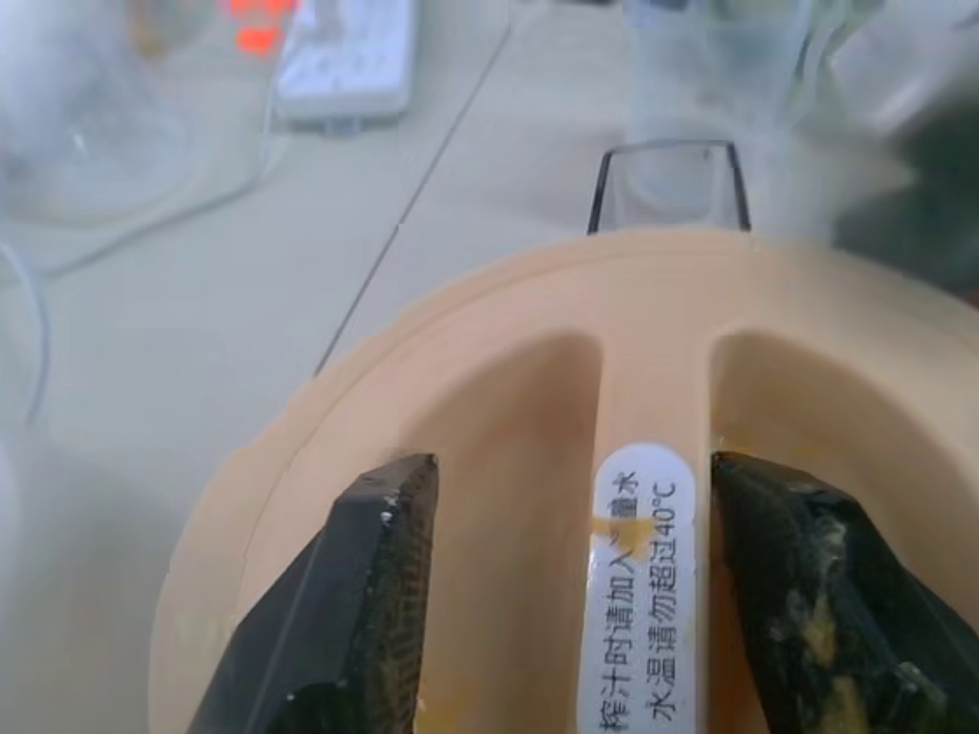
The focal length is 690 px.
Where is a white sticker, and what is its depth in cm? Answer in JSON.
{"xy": [637, 603], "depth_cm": 8.4}
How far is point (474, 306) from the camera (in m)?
0.12
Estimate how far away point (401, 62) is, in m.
0.43
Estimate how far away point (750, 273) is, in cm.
12.0
